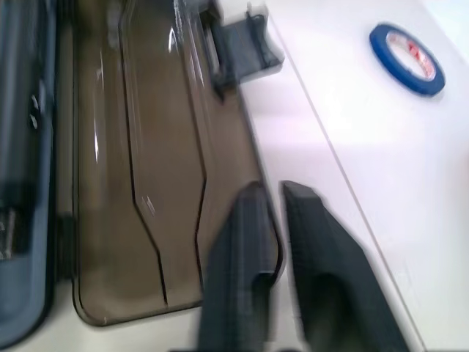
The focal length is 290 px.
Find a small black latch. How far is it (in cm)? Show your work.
Pixel: (227, 49)
Edges: (206, 53), (265, 31)
Size in pixels = √((265 − 206)² + (53 − 31)²) = 63 px
Real size ≈ 3.0 cm
Distance from the camera = focal length × real size / size in pixels = 290 × 3.0 / 63 = 13.8 cm
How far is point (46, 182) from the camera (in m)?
0.12
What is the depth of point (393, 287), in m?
0.21
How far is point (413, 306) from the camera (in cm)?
20.8
